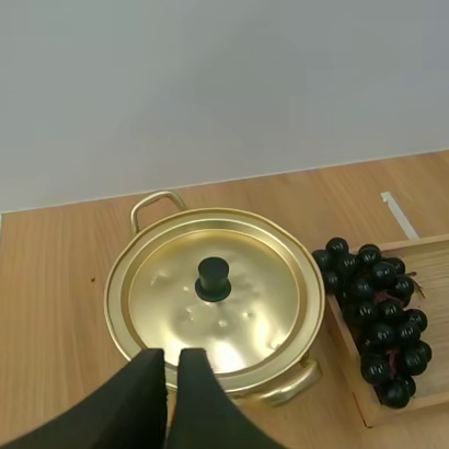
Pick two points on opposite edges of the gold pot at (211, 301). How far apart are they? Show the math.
Physical size ≈ 16.6 cm
Edges: (110, 274), (317, 329)
Size in the image = √((317 - 110)² + (329 - 274)²) = 214 px
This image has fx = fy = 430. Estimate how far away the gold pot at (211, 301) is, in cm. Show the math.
Depth = focal length × physical size / size in the image = 430 × 16.6 / 214 = 33.4 cm
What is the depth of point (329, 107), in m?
0.464
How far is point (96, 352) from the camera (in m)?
0.380
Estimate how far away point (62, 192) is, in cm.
48.0
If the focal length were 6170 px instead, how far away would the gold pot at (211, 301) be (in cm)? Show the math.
Depth = focal length × physical size / size in the image = 6170 × 16.6 / 214 = 478.6 cm
